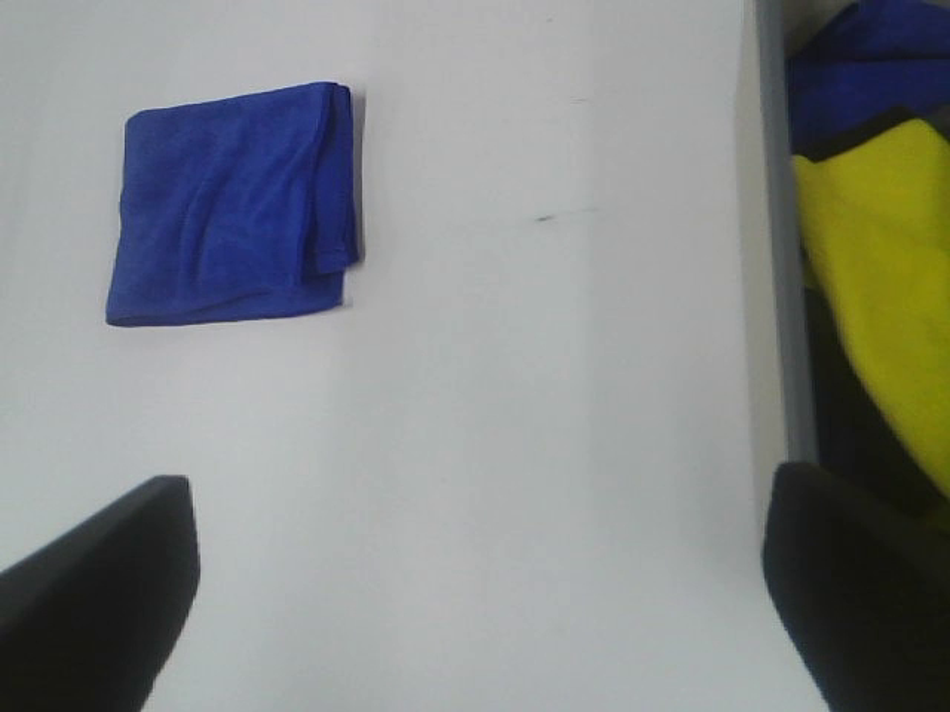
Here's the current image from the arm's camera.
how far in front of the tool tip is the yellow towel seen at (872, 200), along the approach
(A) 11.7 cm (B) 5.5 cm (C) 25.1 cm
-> C
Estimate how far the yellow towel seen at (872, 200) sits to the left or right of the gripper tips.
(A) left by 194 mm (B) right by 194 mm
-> B
